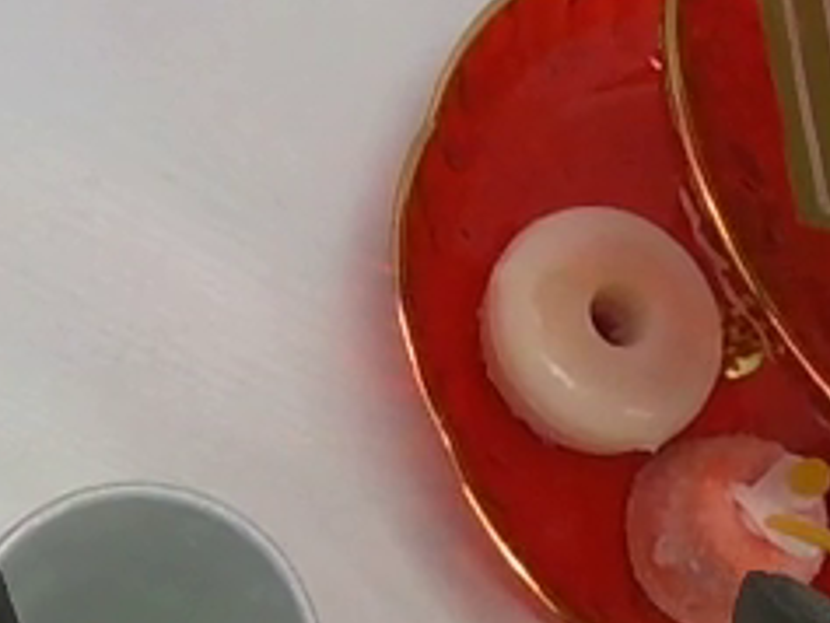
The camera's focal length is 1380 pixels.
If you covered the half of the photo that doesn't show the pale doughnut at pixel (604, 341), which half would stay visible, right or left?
right
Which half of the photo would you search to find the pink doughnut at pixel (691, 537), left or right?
right
